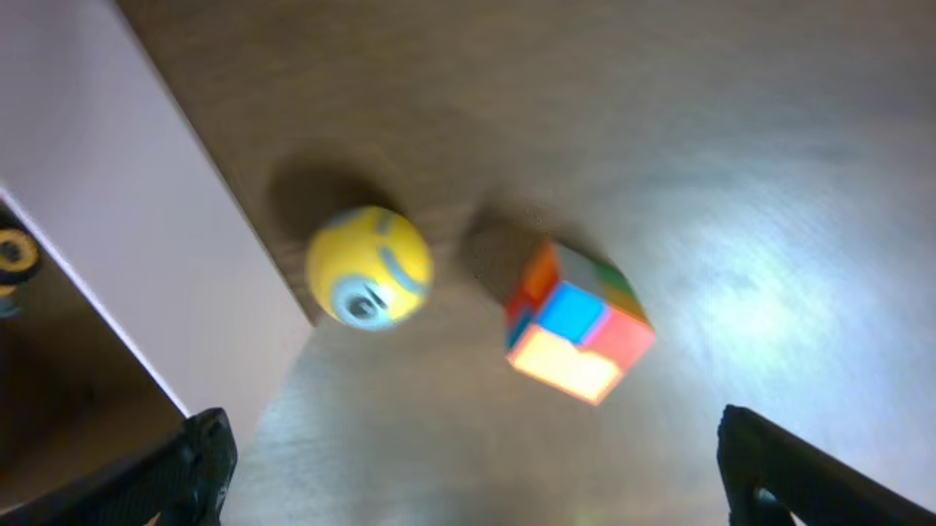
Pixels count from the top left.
Given the fingertips' 20 cm straight-line range, does the yellow ball lie in range?
Yep
right or left: the color cube at column 579, row 329 position relative to gripper in the photo?
right
